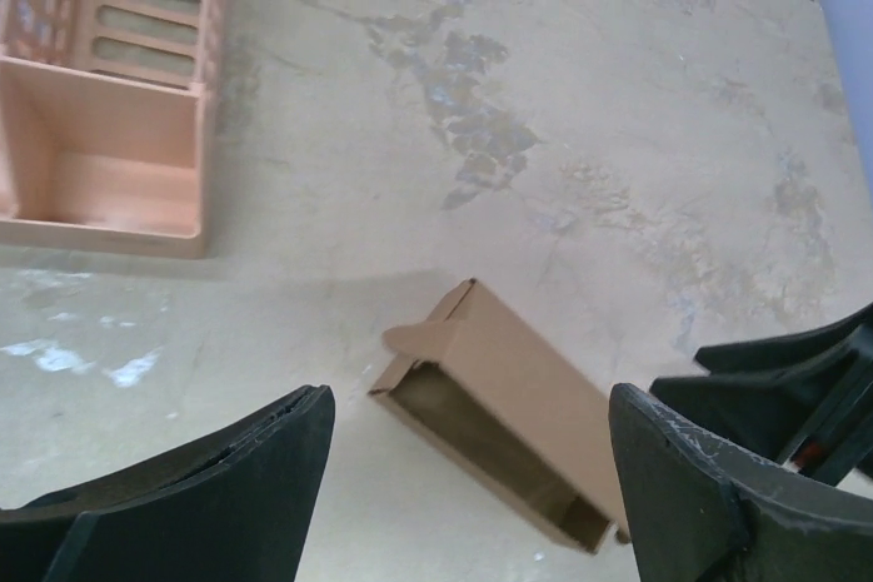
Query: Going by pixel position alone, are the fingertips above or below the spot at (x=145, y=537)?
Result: Above
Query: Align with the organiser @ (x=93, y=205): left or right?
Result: Left
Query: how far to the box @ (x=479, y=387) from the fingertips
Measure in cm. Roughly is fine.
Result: ~15 centimetres
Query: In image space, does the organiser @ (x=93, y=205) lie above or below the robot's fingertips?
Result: Above
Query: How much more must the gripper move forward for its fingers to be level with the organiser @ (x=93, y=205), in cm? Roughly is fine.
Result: ~18 centimetres
